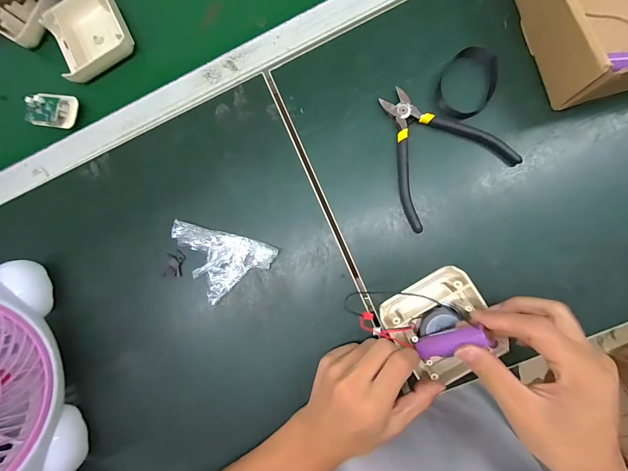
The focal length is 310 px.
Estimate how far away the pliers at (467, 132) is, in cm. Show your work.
Edges: (378, 98), (521, 161)
Real size across the view ~ 16.5 cm
Apparent size = sqrt((521 - 378)**2 + (161 - 98)**2) = 156 px
Distance = focal length * real size / apparent size = 310 * 16.5 / 156 = 32.8 cm
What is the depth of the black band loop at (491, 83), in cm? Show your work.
Edges: (467, 47), (467, 118)
Real size across the view ~ 7.4 cm
Apparent size = 118 - 47 = 71 px
Distance = focal length * real size / apparent size = 310 * 7.4 / 71 = 32.3 cm
